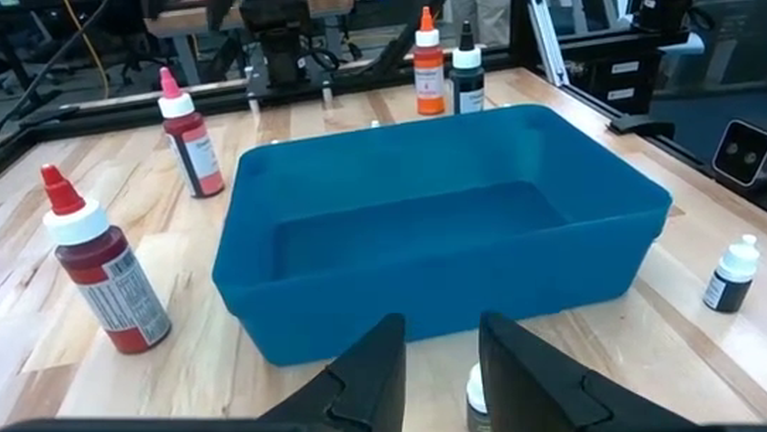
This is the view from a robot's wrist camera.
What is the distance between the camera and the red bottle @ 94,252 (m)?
roughly 0.248 m
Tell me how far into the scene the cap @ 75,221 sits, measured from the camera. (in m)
roughly 0.239 m
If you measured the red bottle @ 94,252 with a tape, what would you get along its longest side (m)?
roughly 0.117 m
